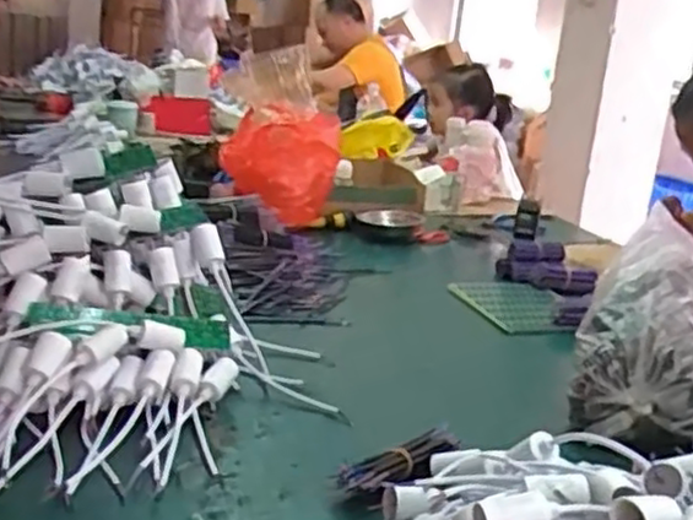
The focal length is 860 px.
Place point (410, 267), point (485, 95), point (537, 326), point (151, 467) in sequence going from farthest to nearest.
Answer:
1. point (485, 95)
2. point (410, 267)
3. point (537, 326)
4. point (151, 467)

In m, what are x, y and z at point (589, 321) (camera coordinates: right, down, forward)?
(0.264, 0.067, 0.933)

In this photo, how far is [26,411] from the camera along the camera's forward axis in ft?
2.61

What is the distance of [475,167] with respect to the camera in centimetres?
217.4

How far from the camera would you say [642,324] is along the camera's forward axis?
87.0cm

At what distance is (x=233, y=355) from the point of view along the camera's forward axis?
95.4cm

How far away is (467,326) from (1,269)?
2.157 feet

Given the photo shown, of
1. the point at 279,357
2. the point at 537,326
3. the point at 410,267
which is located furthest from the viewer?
the point at 410,267

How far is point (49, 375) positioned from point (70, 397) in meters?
0.04

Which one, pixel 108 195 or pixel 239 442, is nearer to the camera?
pixel 239 442

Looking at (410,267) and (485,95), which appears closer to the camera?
(410,267)

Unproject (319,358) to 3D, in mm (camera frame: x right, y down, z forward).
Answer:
(-33, 120, 1051)

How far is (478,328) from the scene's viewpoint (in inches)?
49.41

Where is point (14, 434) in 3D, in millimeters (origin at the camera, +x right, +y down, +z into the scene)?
(-303, 159, 788)

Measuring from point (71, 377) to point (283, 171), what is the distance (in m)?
0.92

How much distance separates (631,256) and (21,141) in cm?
184.8

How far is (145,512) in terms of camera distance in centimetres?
70.5

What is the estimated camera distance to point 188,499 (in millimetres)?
717

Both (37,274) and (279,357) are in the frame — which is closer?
(37,274)

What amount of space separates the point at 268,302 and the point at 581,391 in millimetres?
492

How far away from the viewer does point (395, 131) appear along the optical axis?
2171mm

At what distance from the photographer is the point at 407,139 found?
2.26 m

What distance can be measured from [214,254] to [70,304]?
0.18m
